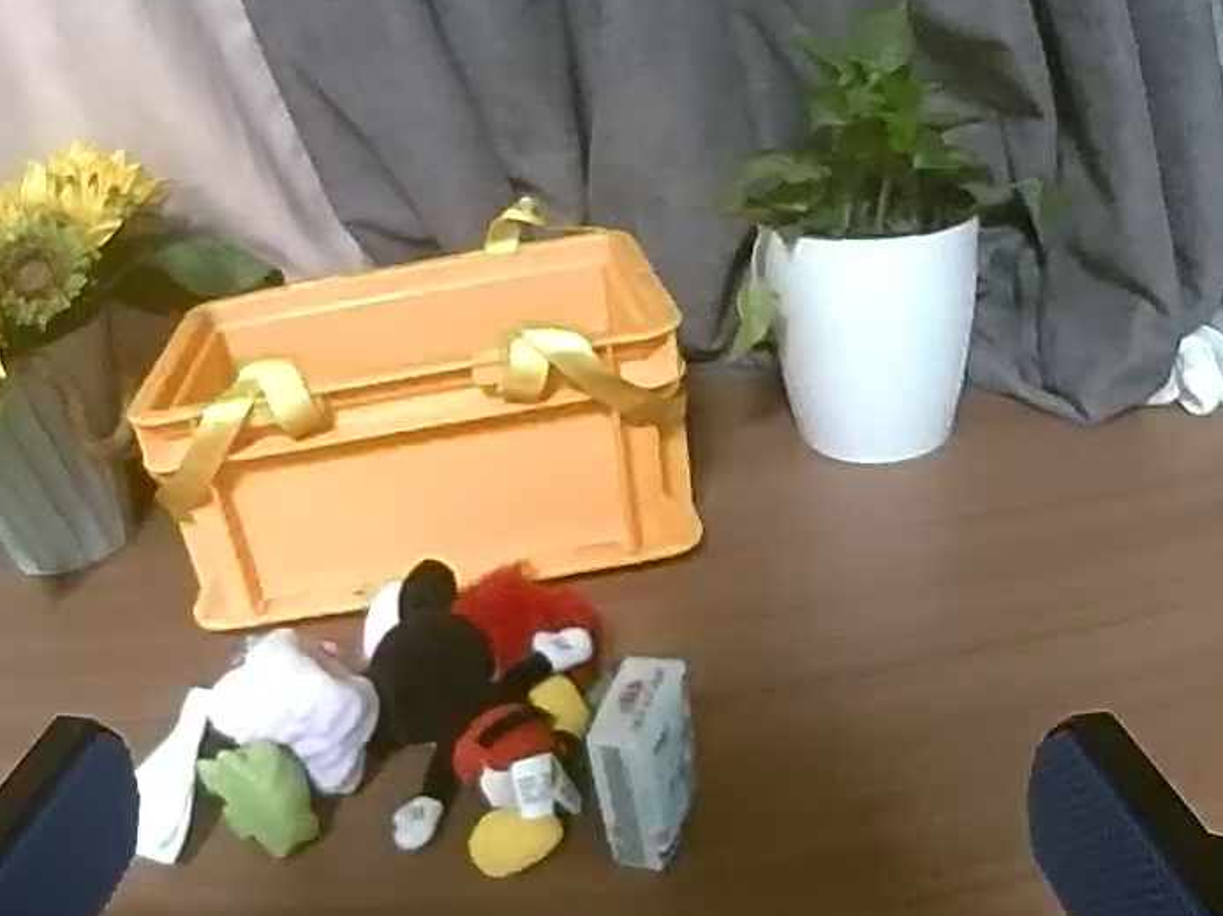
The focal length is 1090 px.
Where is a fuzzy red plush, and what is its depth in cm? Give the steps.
Location: (499, 603)
Endpoints: (469, 621), (595, 608)
Size in pixels = √((595 - 469)² + (621 - 608)²) = 127 px
Actual size ≈ 5.9 cm
Depth = focal length · actual size / size in pixels = 1090 · 5.9 / 127 = 50.6 cm
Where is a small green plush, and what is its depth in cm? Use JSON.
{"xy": [256, 777], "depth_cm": 41.7}
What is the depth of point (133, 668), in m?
0.563
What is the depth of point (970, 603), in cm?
52.7
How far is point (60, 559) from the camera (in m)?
0.662
